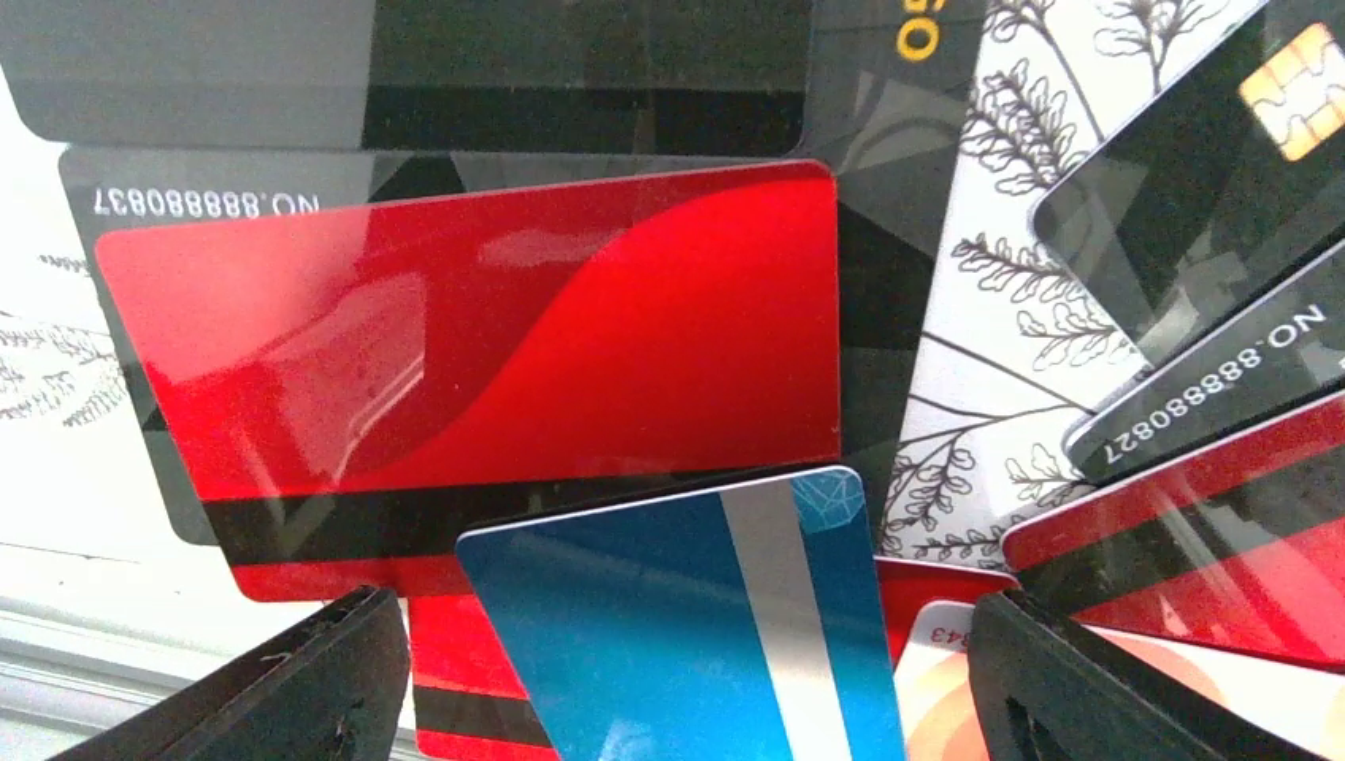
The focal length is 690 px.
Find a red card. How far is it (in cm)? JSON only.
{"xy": [441, 363], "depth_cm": 8.4}
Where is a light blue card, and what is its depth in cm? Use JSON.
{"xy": [684, 606], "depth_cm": 9.5}
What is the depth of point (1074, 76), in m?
0.069
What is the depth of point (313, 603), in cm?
10.1
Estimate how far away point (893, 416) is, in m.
0.085
